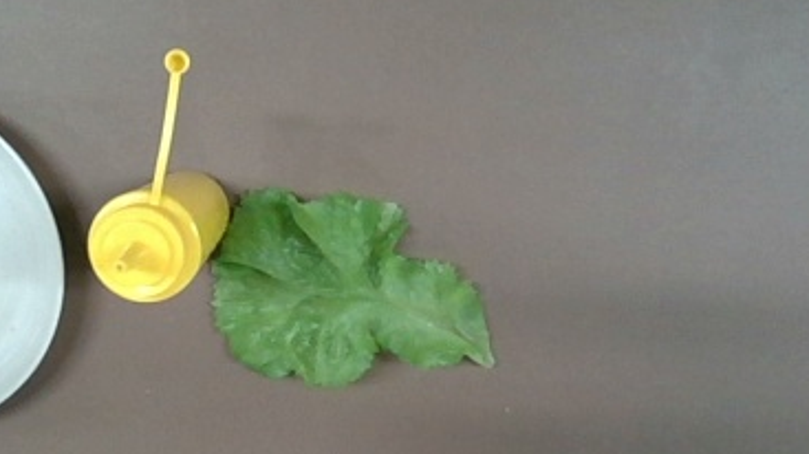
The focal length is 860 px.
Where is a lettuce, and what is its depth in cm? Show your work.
Position in the image: (338, 289)
Opposite edges: (212, 287), (477, 287)
Size in pixels = 477 - 212 = 265 px
Actual size ≈ 15.3 cm
Distance from the camera = focal length × actual size / size in pixels = 860 × 15.3 / 265 = 49.7 cm
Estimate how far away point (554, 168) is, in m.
0.482
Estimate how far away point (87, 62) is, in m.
0.477
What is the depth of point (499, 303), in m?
0.499
